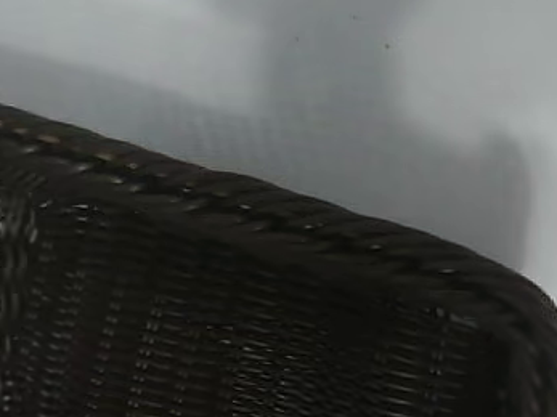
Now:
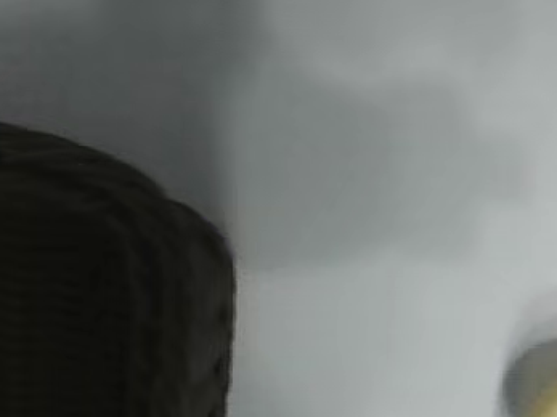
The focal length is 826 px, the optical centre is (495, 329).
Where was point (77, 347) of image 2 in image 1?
out of view
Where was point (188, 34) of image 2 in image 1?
[523, 154]
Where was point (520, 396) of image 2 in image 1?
out of view
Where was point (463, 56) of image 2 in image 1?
out of view
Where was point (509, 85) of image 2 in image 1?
out of view
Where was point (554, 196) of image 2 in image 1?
out of view
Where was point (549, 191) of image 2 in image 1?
out of view
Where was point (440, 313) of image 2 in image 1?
out of view
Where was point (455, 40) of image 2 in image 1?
out of view
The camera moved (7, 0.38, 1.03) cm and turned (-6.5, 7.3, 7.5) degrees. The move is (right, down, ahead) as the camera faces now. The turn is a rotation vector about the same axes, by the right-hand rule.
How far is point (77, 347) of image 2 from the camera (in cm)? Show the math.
Same point in image 1: out of view, so can't triangulate
Estimated depth ≈ 32.5 cm
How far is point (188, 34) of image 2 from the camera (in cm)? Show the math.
Same point in image 1: (523, 154)
Lens distortion: small
With the camera's turn undone = (523, 154) rotated by (6.5, -7.3, -7.5) degrees = (387, 57)
Shift in x = 387 − 188 = 199 px
Pixels from centre = 387 − 495 = -108 px
Depth = (focal length × move right − pixels from centre × move ahead) ÷ shift = (826 × 7 − (-108) × 1.03) ÷ 199 = (5782 − (-111.24)) ÷ 199 = 5893.24 ÷ 199 = 29.6 cm
